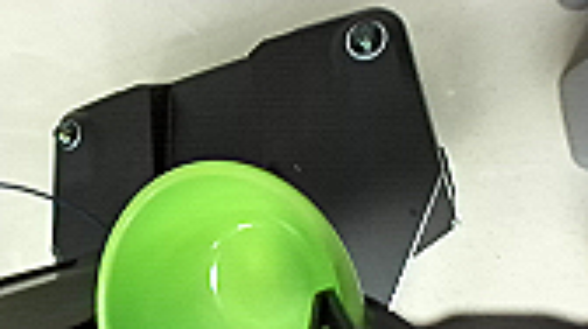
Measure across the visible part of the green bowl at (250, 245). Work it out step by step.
Real size ≈ 10.9 cm
Endpoints: (106, 245), (344, 245)
Size in the image = 344 - 106 = 238 px
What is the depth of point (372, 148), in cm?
40.5
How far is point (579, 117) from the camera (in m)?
0.53
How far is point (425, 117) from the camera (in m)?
0.39
